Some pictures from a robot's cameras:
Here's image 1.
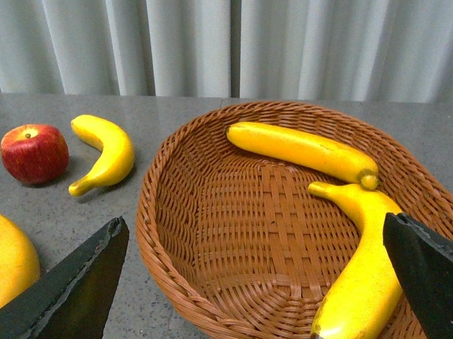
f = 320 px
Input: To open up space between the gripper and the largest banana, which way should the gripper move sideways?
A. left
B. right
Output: B.
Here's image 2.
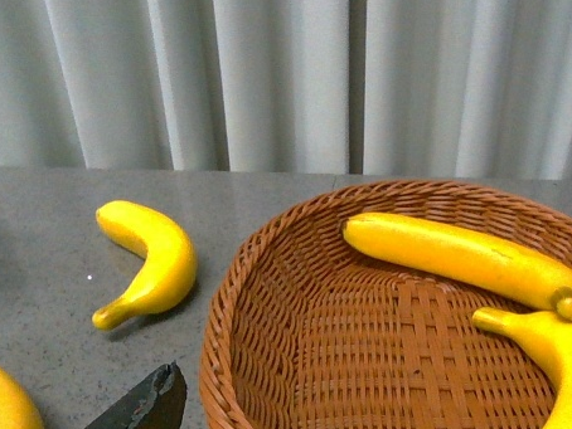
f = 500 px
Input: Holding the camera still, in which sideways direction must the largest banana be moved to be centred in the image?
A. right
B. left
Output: B.
